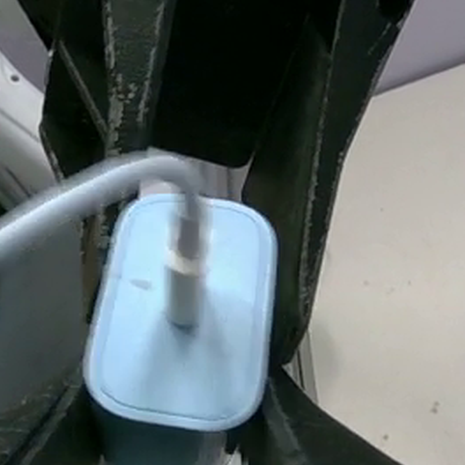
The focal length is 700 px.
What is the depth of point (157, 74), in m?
0.140
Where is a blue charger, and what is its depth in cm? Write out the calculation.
Pixel: (171, 388)
Edges: (92, 328), (266, 357)
Size in pixels = sqrt((266 - 92)^2 + (357 - 328)^2) = 176 px
Real size: about 2.9 cm
Distance = focal length * real size / size in pixels = 700 * 2.9 / 176 = 11.5 cm
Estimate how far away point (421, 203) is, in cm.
62.2
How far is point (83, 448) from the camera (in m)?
0.119
